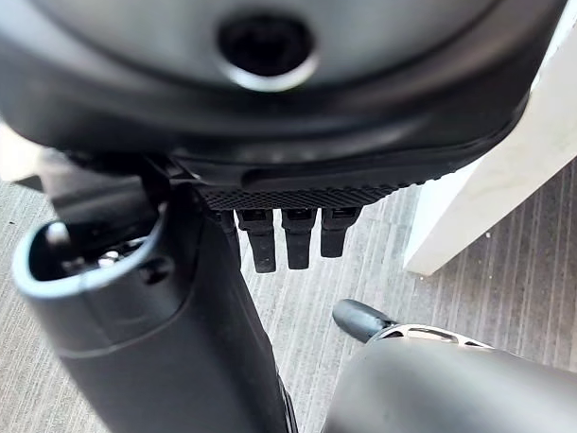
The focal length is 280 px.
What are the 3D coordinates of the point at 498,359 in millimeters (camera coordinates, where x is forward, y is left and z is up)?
(78, -59, -40)

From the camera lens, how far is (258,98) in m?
0.051

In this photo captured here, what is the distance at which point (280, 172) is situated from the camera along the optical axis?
0.224ft

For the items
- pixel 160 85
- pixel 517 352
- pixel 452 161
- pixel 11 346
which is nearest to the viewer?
pixel 160 85

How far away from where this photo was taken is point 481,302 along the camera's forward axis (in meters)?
0.576

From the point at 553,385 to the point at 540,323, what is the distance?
0.662 meters

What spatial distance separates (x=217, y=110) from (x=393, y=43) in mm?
31

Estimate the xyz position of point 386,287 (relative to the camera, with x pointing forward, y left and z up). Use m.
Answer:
(0.623, -0.215, -0.158)

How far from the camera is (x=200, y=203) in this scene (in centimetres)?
6.7

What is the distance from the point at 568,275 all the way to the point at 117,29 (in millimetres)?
778

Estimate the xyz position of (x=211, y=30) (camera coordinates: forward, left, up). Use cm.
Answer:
(4.4, 1.1, 2.8)

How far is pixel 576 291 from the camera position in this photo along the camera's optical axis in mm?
540

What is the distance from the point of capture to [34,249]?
0.178ft

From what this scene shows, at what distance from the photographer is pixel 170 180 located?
0.207ft

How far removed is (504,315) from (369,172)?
67.3 cm

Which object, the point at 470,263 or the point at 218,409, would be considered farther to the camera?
the point at 470,263

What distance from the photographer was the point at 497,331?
558mm

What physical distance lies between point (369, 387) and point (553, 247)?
0.705 meters

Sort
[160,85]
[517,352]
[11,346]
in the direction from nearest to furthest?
[160,85] < [517,352] < [11,346]

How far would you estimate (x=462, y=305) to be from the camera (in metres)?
0.582

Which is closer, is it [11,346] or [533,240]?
[533,240]

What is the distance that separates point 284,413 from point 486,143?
0.097 m
